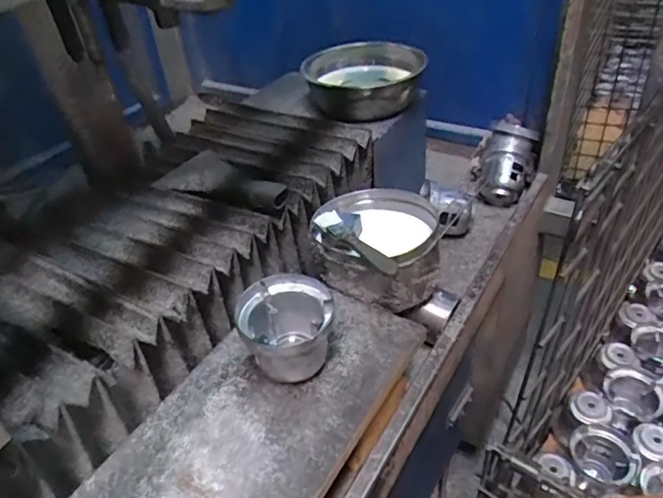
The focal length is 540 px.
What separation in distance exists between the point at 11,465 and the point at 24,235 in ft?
1.022

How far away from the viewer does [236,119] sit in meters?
0.810

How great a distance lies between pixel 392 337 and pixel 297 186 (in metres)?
0.212

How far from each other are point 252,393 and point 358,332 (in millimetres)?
129

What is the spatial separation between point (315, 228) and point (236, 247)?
10.9 centimetres

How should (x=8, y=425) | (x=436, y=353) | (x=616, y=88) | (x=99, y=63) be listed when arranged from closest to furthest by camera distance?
(x=8, y=425) < (x=99, y=63) < (x=436, y=353) < (x=616, y=88)

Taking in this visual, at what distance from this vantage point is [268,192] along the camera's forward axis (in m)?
0.609

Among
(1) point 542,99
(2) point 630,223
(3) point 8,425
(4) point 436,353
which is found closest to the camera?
(3) point 8,425

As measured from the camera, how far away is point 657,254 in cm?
108.0

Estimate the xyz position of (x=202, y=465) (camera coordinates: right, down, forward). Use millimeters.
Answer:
(-112, 188, 467)

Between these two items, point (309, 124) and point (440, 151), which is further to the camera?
point (440, 151)

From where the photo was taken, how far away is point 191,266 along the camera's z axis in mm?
551

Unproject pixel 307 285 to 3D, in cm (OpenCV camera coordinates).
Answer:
(-2.3, 3.6, 53.3)

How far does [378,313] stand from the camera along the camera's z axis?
593 mm

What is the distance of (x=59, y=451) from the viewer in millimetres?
454

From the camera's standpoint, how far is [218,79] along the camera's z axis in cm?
124.1

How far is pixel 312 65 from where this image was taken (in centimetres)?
82.8

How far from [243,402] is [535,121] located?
0.767 meters

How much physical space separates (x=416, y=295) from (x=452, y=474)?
723mm

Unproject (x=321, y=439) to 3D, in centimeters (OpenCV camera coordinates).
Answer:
(-0.9, 17.1, 48.2)

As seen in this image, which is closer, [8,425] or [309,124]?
[8,425]

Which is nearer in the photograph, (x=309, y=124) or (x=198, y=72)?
(x=309, y=124)

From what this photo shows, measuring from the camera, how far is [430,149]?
103.7 centimetres
